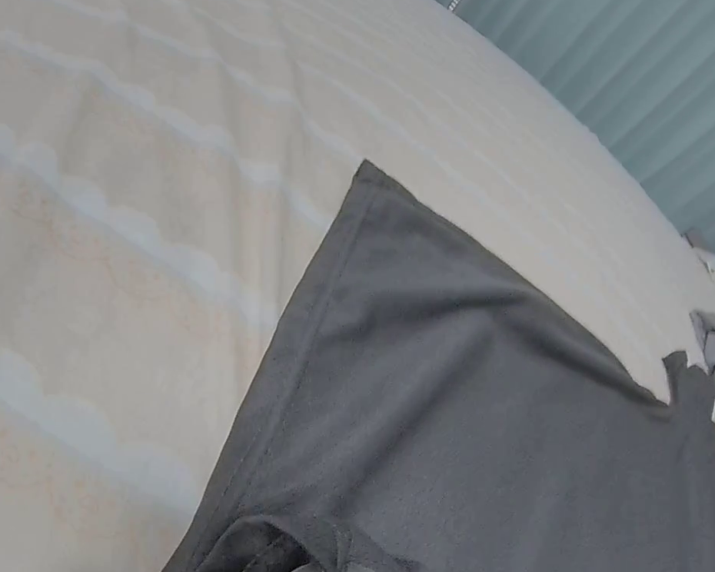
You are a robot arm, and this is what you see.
Report the depth value at point (x=234, y=361). (in centimetres)
about 14.2 centimeters
If you stretched a string from point (x=470, y=550) straight to point (x=517, y=111), how long would it be, in centimetres?
about 66.9 centimeters
In three-dimensional space, how far apart are point (x=204, y=493) and point (x=160, y=535), in centimetres?
about 1.9 centimeters
Determine whether point (x=160, y=535) is located at a distance greater than 5.2 centimeters from the camera.
yes
Point (x=517, y=111) is how far from the camera, in centimetres?
about 63.0 centimeters
